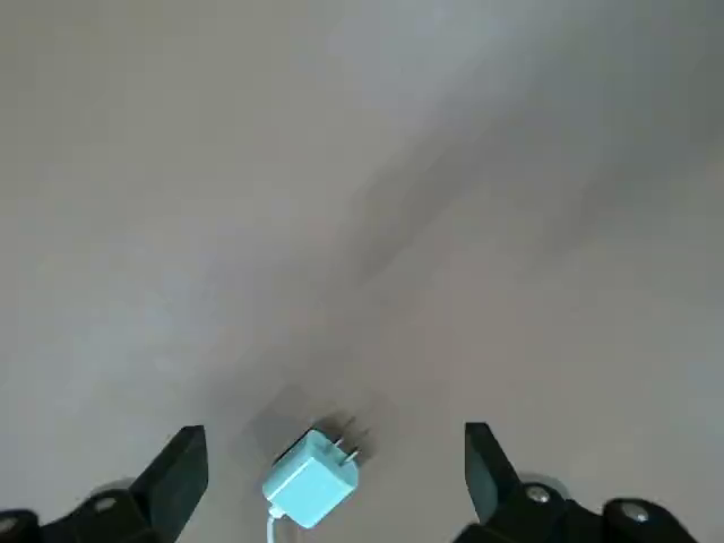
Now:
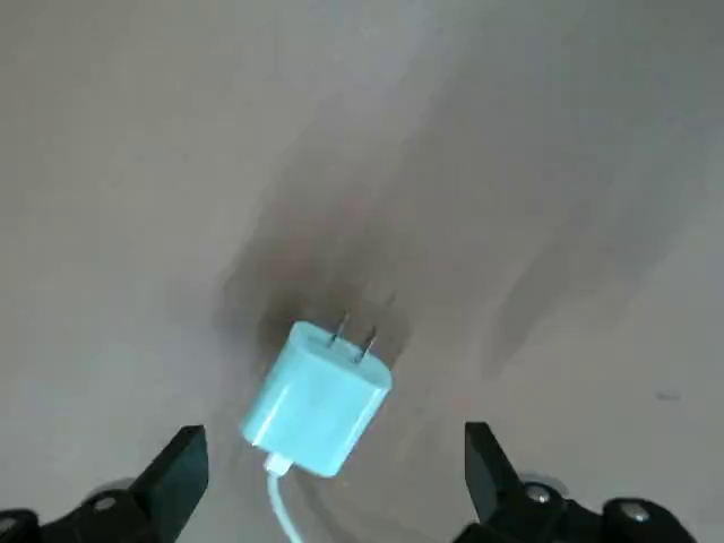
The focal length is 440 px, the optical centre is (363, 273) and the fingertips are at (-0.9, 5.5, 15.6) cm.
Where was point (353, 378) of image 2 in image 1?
[334, 477]
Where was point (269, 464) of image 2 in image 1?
[271, 510]
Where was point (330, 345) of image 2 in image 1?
[327, 452]
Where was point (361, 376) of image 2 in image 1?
[339, 476]
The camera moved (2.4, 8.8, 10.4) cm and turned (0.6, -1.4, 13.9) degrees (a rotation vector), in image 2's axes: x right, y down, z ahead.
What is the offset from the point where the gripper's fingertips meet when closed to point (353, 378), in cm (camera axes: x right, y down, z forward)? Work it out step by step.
Match in image 1: (334, 477)
Lens distortion: small
With the camera's turn undone = (334, 477) rotated by (-0.6, 1.4, -13.9) degrees = (395, 482)
Parallax in y = 482 - 378 = 104 px
Pixels from centre = 482 - 273 = 209 px
Depth = (focal length * move down - pixels from centre * move ahead) / parallax = (440 * 8.8 - 209 * 10.4) / 104 = (3872 - 2173.6) / 104 = 1698.4 / 104 = 16.3 cm
Right of the camera = (x - centre x) * depth / focal length = (353 - 363) * 16.3 / 440 = -0.4 cm
Down from the camera = (y - centre y) * depth / focal length = (378 - 273) * 16.3 / 440 = 3.9 cm
Offset = (right, down, depth) - fingertips = (-0.4, 3.9, 16.3) - (-0.9, 5.5, 15.6) = (0.5, -1.6, 0.7) cm
Between the fingers? maybe
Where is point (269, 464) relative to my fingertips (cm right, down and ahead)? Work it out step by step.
Match in image 1: (271, 510)
Lens distortion: small
With the camera's turn undone = (271, 510) rotated by (-0.6, 1.4, -13.9) degrees = (342, 529)
Parallax in x = 342 - 269 = 73 px
Pixels from centre = 342 - 363 = -21 px
Depth = (focal length * move right - pixels from centre * move ahead) / parallax = (440 * 2.4 - (-21) * 10.4) / 73 = (1056 - (-218.4)) / 73 = 1274.4 / 73 = 17.5 cm
Right of the camera = (x - centre x) * depth / focal length = (269 - 363) * 17.5 / 440 = -3.7 cm
Down from the camera = (y - centre y) * depth / focal length = (464 - 273) * 17.5 / 440 = 7.6 cm
Offset = (right, down, depth) - fingertips = (-3.7, 7.6, 17.5) - (-0.9, 5.5, 15.6) = (-2.8, 2.1, 1.9) cm
Between the fingers? no
